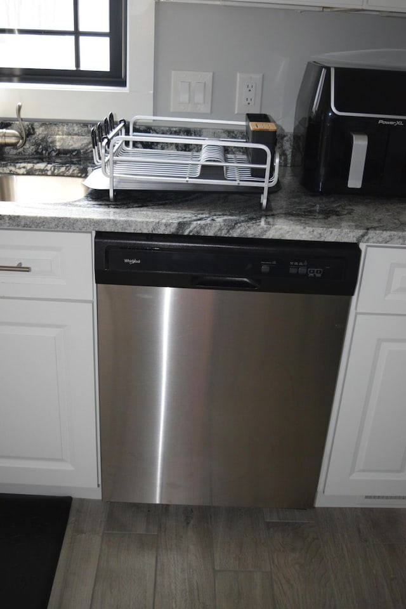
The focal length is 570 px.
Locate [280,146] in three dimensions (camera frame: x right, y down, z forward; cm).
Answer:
(25, -51, 183)

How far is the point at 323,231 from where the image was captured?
4.18 ft

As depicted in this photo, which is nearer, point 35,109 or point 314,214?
point 314,214

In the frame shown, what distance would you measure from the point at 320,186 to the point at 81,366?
77 centimetres

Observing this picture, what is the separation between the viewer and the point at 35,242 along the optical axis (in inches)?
51.2

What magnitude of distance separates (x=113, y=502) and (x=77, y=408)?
0.37 meters

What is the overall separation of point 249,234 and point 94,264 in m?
0.36

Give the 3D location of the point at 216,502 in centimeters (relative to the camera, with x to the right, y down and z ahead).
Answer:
(4, 56, 160)

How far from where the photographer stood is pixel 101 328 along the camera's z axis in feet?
4.50

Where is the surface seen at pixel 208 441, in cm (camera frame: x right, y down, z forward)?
(1, 36, 151)

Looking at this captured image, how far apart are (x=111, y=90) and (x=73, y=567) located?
1.39m

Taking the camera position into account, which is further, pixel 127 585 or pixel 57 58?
pixel 57 58

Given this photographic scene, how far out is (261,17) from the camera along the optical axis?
1.71 m

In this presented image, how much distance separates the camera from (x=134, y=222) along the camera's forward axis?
126cm

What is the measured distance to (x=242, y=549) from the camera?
155cm

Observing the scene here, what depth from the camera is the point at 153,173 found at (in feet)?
4.72

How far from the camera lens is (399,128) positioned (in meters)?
1.42

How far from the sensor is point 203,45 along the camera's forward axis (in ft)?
5.72

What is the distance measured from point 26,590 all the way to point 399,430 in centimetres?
103

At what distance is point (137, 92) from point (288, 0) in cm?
53

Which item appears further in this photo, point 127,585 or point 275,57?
point 275,57
